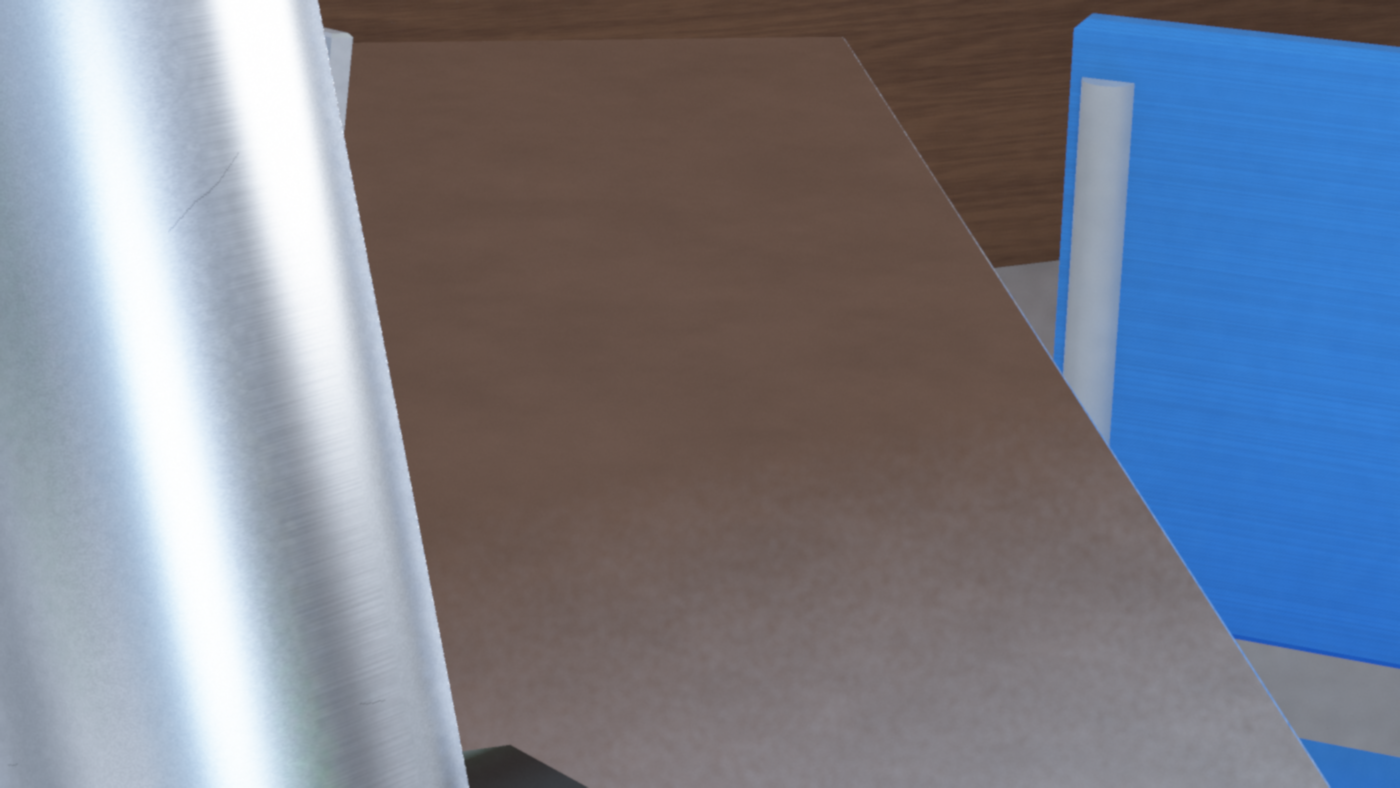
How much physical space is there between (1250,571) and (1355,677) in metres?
1.205

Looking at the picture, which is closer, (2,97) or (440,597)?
(2,97)

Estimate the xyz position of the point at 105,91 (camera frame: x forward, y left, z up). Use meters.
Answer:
(0.435, 0.086, 0.044)

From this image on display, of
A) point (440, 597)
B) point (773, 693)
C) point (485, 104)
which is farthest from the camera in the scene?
point (485, 104)

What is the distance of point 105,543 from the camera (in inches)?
17.49

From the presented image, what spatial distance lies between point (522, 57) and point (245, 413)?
48.41 inches

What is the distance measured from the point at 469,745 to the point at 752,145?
653mm

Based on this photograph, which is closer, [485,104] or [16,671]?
[16,671]

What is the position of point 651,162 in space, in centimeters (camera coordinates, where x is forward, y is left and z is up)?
(147.5, 2.4, 11.3)

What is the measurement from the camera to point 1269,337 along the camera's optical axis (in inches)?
61.97

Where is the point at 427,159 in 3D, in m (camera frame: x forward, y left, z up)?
(1.474, 0.133, 0.114)

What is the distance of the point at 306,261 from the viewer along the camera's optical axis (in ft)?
1.487

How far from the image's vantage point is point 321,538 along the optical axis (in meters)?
0.454

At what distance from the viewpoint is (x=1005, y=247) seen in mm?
3866

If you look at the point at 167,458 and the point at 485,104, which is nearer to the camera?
the point at 167,458

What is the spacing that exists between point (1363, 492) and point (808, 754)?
753 mm

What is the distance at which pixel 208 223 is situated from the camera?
17.38 inches

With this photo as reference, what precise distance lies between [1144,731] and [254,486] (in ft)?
1.704

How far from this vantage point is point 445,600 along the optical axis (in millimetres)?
997

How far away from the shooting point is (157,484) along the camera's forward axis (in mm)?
442

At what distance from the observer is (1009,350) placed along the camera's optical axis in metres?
1.232

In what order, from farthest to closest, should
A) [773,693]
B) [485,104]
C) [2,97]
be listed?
1. [485,104]
2. [773,693]
3. [2,97]

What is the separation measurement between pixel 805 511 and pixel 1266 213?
56.0 centimetres
